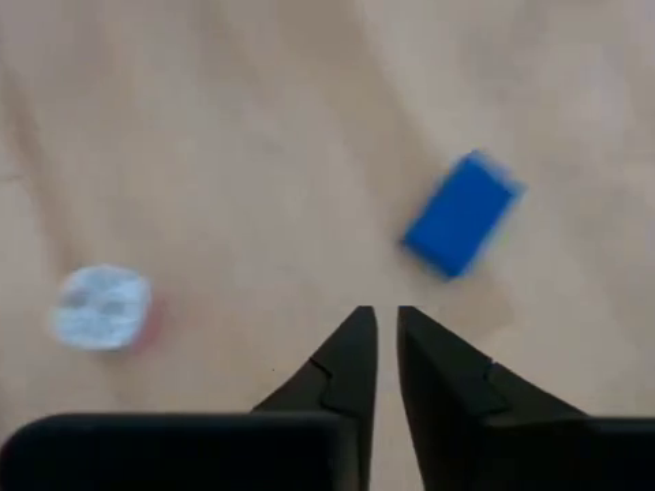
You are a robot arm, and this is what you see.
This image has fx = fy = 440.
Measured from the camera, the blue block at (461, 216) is 22.6 centimetres away.
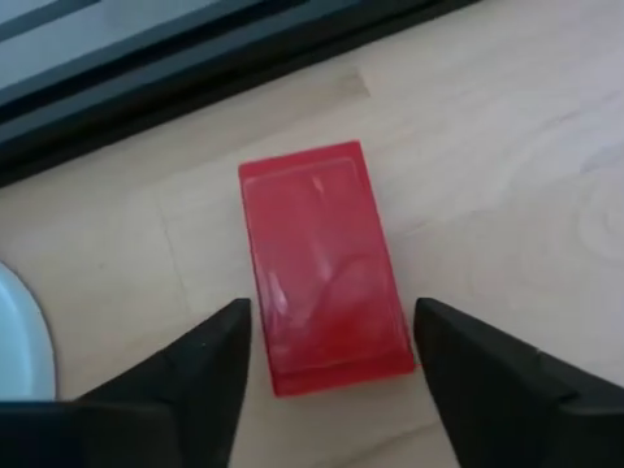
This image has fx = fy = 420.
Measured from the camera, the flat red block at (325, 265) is 10.4 centimetres away.
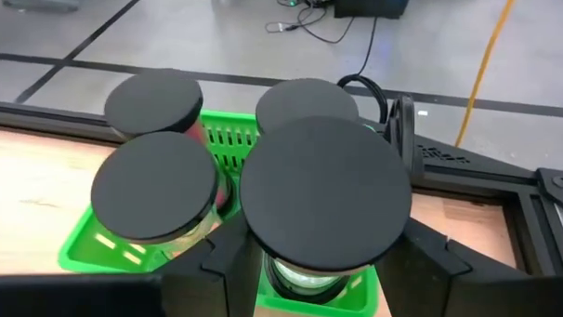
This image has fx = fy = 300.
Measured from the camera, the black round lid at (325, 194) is 7.8 centimetres away.
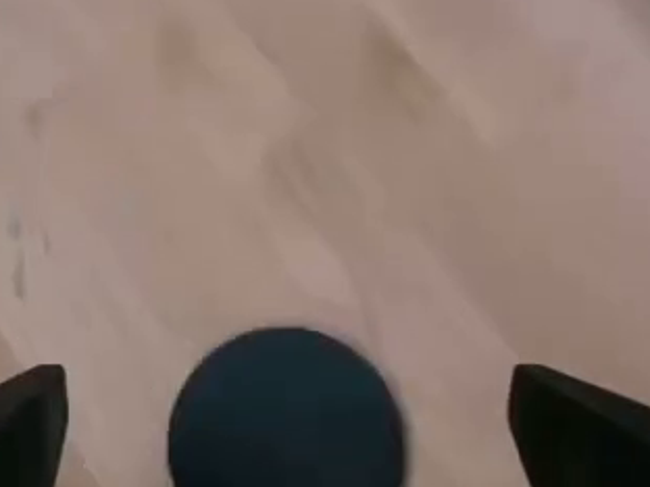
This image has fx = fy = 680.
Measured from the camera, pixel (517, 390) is 11.1 centimetres away.
